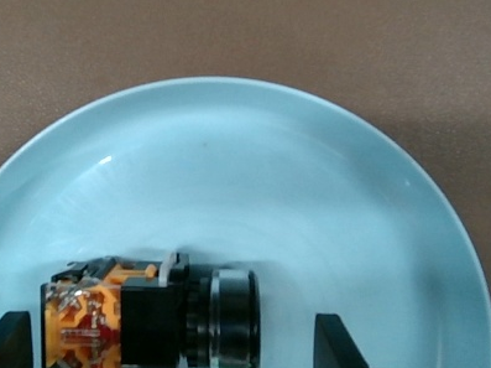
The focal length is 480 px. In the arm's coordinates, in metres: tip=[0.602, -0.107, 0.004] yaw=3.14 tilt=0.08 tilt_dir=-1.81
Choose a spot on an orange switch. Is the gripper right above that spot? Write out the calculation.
Orange switch: at (151, 321)
Where the gripper would land: (173, 340)
Gap right in the image: about -0.005 m
Gap up in the image: about 0.013 m
Image right, in the arm's axes = (cos(yaw), sin(yaw)) = (cos(3.14), sin(3.14)) = (-1.000, 0.002)
Image up, in the arm's axes = (-sin(yaw), cos(yaw)) = (-0.002, -1.000)
Move = gap right * image right + gap up * image up = -0.005 * (-1.000, 0.002) + 0.013 * (-0.002, -1.000) = (0.005, -0.013) m
Goal = tip + move = (0.602, -0.107) + (0.005, -0.013) = (0.607, -0.120) m
Distance to move = sqrt(0.005^2 + (-0.013)^2) = 0.014 m
Lined up (within 0.02 m)? 0.014 < 0.02, so yes
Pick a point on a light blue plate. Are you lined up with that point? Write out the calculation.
Light blue plate: at (212, 167)
Where the gripper would land: (173, 340)
Gap right in the image: about 0.015 m
Gap up in the image: about 0.059 m
Image right, in the arm's axes = (cos(yaw), sin(yaw)) = (cos(3.14), sin(3.14)) = (-1.000, 0.002)
Image up, in the arm's axes = (-sin(yaw), cos(yaw)) = (-0.002, -1.000)
Move = gap right * image right + gap up * image up = 0.015 * (-1.000, 0.002) + 0.059 * (-0.002, -1.000) = (-0.015, -0.059) m
Goal = tip + move = (0.602, -0.107) + (-0.015, -0.059) = (0.587, -0.166) m
Distance to move = sqrt((-0.015)^2 + (-0.059)^2) = 0.061 m
Lined up (within 0.02 m)? 0.061 >= 0.02, so no
